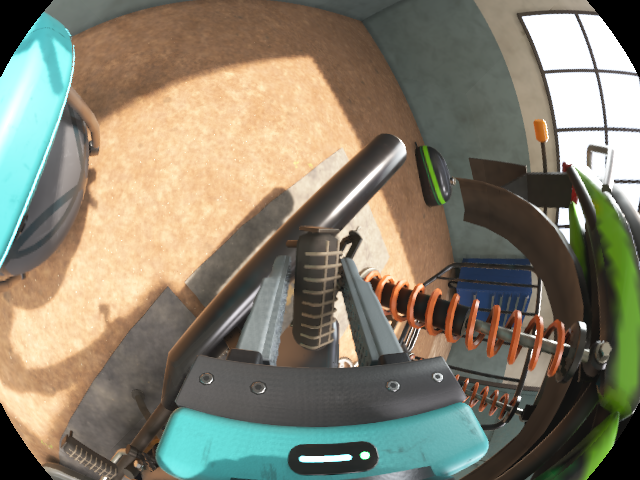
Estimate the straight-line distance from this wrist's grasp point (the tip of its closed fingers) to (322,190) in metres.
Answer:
0.233

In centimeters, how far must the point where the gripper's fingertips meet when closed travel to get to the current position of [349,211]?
22.3

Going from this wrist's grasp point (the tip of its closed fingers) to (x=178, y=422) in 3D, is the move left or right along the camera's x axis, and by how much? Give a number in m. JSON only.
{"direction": "left", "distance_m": 0.029}

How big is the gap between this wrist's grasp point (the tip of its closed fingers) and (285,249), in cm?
15.8

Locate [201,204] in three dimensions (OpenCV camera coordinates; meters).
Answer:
(-0.303, -0.091, 0.491)

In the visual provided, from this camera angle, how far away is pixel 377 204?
103.9 centimetres

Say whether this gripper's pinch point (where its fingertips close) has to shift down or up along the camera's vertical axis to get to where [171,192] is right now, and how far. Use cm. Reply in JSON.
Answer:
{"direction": "up", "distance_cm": 13.7}

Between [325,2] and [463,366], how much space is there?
4.104 meters

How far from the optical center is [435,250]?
5.594ft

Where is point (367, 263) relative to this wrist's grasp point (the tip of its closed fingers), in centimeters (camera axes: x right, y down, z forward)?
(21.9, 8.6, 79.3)

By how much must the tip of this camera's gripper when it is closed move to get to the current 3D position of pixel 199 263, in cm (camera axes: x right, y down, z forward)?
(-30.1, 3.9, 32.0)

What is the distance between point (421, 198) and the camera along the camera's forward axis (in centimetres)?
148.6

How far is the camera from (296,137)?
27.60 inches

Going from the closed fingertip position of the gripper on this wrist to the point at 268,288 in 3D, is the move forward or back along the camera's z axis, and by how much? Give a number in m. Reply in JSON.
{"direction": "back", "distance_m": 0.052}

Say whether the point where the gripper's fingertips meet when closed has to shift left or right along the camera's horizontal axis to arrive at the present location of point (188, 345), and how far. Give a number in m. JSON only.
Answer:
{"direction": "left", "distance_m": 0.188}

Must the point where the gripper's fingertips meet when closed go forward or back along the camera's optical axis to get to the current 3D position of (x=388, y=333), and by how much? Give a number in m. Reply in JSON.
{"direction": "back", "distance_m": 0.083}

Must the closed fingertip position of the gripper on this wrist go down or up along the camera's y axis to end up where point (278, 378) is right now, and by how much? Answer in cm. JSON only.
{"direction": "down", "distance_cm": 1.7}

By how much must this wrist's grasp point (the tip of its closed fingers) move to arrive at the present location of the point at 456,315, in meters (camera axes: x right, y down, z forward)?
(0.135, 0.052, 0.003)

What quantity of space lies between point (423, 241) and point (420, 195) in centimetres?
34.5

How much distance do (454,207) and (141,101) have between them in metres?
2.380
